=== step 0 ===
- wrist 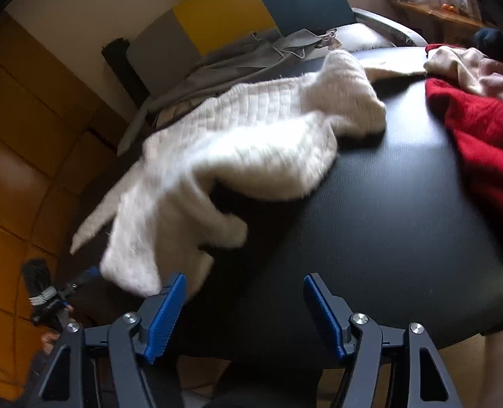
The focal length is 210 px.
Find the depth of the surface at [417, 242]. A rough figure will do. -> Approx. 145 mm
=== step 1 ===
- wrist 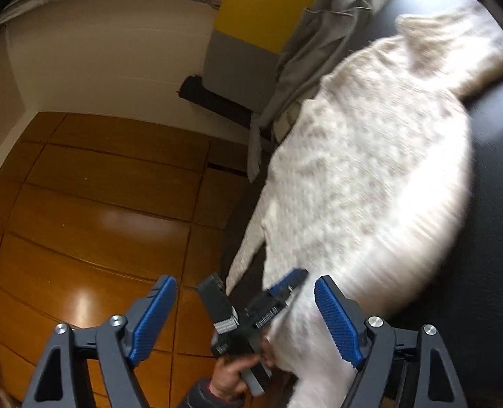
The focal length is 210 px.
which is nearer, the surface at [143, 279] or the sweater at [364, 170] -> The sweater at [364, 170]
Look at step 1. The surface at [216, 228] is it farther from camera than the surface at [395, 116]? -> Yes
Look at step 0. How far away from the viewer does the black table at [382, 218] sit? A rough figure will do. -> Approx. 173 mm
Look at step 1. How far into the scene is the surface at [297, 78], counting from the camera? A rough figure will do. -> Approx. 693 mm
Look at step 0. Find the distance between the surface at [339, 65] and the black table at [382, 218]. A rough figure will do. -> Approx. 203 mm
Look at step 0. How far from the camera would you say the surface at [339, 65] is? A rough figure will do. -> Approx. 219 mm
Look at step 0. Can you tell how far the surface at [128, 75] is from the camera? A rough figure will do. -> Approx. 968 mm
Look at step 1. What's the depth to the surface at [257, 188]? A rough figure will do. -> Approx. 729 mm
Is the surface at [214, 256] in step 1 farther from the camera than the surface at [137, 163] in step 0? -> Yes
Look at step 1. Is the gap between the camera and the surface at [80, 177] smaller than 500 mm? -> No
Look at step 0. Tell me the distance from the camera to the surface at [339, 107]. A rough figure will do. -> Approx. 231 mm
